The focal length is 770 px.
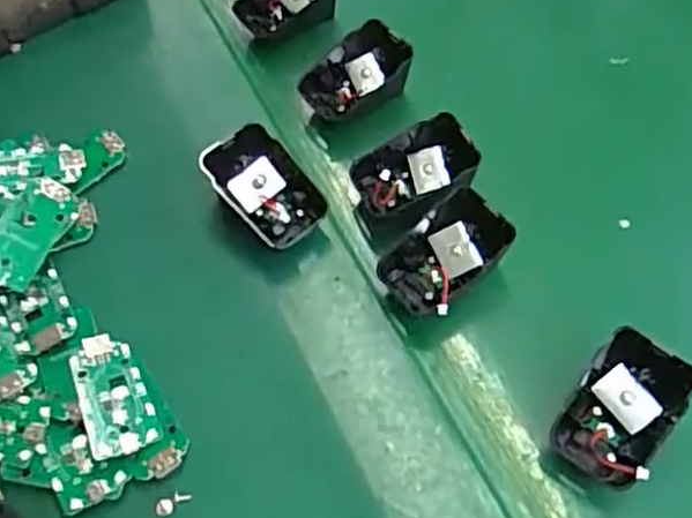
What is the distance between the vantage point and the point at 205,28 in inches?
20.55

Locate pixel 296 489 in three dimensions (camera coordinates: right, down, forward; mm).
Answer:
(-23, 108, 373)

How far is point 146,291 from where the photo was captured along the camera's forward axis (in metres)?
0.43

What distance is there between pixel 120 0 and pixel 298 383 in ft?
1.01

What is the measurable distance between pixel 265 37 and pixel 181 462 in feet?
0.94

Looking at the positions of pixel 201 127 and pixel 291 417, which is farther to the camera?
pixel 201 127

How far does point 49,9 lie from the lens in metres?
0.52

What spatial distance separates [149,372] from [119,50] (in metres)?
0.24

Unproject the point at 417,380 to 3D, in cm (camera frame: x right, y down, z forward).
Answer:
(3.6, 6.0, 39.1)

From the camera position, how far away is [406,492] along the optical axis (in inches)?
14.39

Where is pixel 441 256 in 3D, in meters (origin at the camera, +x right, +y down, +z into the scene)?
(0.052, -0.002, 0.418)

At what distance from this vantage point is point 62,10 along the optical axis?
52.3 centimetres

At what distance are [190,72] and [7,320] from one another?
197 mm

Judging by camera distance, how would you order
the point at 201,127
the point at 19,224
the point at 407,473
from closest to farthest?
the point at 407,473 < the point at 19,224 < the point at 201,127

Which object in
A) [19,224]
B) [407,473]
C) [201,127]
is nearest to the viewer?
[407,473]

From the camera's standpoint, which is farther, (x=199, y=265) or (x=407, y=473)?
(x=199, y=265)

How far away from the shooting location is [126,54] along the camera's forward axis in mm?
524

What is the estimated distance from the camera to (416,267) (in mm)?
421

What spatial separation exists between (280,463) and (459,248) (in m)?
0.14

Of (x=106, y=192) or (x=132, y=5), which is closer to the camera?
(x=106, y=192)

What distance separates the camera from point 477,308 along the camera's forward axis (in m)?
0.44

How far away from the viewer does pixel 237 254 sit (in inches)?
17.30

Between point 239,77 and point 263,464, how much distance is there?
249 millimetres
